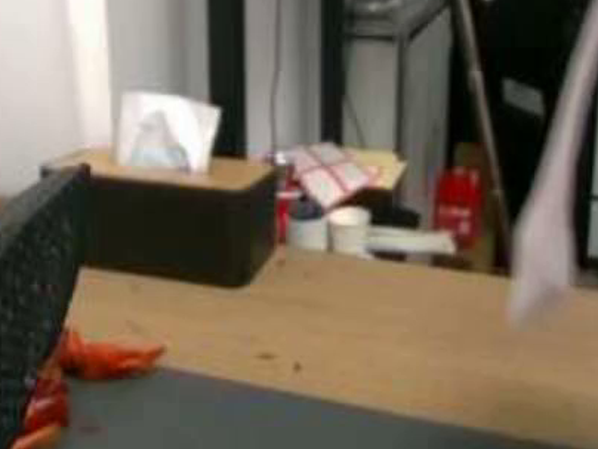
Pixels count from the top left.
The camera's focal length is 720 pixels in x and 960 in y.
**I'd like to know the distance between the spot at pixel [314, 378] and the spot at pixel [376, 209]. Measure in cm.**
75.7 centimeters.

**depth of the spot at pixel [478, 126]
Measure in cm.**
272.2 centimeters.

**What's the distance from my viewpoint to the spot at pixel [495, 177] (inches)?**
107.4 inches.

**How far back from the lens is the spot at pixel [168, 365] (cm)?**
60.3 centimeters.

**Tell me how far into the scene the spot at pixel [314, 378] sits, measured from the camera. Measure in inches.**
23.0 inches.

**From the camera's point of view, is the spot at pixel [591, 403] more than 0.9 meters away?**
No.

